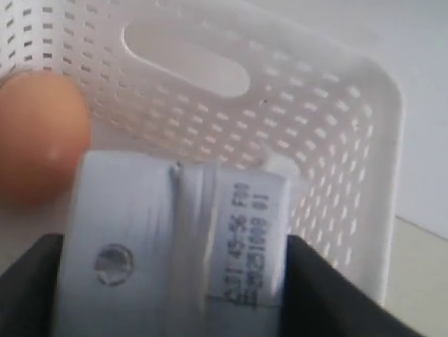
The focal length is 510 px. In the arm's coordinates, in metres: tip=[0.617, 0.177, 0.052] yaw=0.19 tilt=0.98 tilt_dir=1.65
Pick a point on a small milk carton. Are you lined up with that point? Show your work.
Small milk carton: at (150, 316)
Spot straight below the gripper: (174, 272)
Offset right in the image: about -0.009 m
Offset up in the image: about -0.017 m
Image right, in the arm's axes = (cos(yaw), sin(yaw)) = (cos(0.19), sin(0.19)) = (0.982, 0.189)
Image up, in the arm's axes = (-sin(yaw), cos(yaw)) = (-0.189, 0.982)
Move = offset right * image right + offset up * image up = -0.009 * (0.982, 0.189) + (-0.017) * (-0.189, 0.982) = (-0.006, -0.018) m
Target = tip + move = (0.617, 0.177) + (-0.006, -0.018) = (0.611, 0.159) m
Distance to move = sqrt((-0.006)^2 + (-0.018)^2) = 0.019 m
Lined up (within 0.02 m)? 0.019 < 0.02, so yes
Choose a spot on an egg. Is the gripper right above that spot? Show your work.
Egg: at (33, 137)
Spot straight below the gripper: (174, 272)
Offset right in the image: about -0.043 m
Offset up in the image: about 0.065 m
Image right, in the arm's axes = (cos(yaw), sin(yaw)) = (cos(0.19), sin(0.19)) = (0.982, 0.189)
Image up, in the arm's axes = (-sin(yaw), cos(yaw)) = (-0.189, 0.982)
Move = offset right * image right + offset up * image up = -0.043 * (0.982, 0.189) + 0.065 * (-0.189, 0.982) = (-0.055, 0.056) m
Target = tip + move = (0.617, 0.177) + (-0.055, 0.056) = (0.562, 0.233) m
Distance to move = sqrt((-0.055)^2 + 0.056^2) = 0.078 m
Lined up (within 0.02 m)? 0.078 >= 0.02, so no
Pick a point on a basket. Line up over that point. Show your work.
Basket: at (180, 4)
Spot straight below the gripper: (174, 272)
Offset right in the image: about 0.004 m
Offset up in the image: about 0.100 m
Image right, in the arm's axes = (cos(yaw), sin(yaw)) = (cos(0.19), sin(0.19)) = (0.982, 0.189)
Image up, in the arm's axes = (-sin(yaw), cos(yaw)) = (-0.189, 0.982)
Move = offset right * image right + offset up * image up = 0.004 * (0.982, 0.189) + 0.100 * (-0.189, 0.982) = (-0.015, 0.099) m
Target = tip + move = (0.617, 0.177) + (-0.015, 0.099) = (0.602, 0.276) m
Distance to move = sqrt((-0.015)^2 + 0.099^2) = 0.100 m
Lined up already (within 0.02 m)? 0.100 >= 0.02, so no
